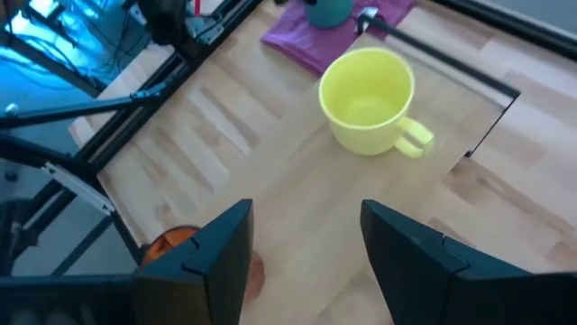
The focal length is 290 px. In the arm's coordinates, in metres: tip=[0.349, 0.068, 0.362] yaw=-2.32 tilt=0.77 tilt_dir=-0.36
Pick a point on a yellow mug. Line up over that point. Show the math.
Yellow mug: at (367, 80)
Going straight down, the gripper lands at: (380, 252)
Gap right in the picture ≈ 0.016 m (measured in the arm's xy plane; from this camera angle, the point appears left of the landing spot)
Gap up in the picture ≈ 0.164 m
Picture right, in the arm's axes = (cos(yaw), sin(yaw)) = (cos(-2.32), sin(-2.32)) = (-0.681, -0.732)
Picture up, in the arm's axes = (-sin(yaw), cos(yaw)) = (0.732, -0.681)
Move = gap right * picture right + gap up * picture up = 0.016 * (-0.681, -0.732) + 0.164 * (0.732, -0.681) = (0.109, -0.123) m
New position = tip + move = (0.349, 0.068) + (0.109, -0.123) = (0.458, -0.055) m
Length of the move = sqrt(0.109^2 + (-0.123)^2) = 0.164 m
Already lined up (within 0.02 m)? 0.164 >= 0.02, so no
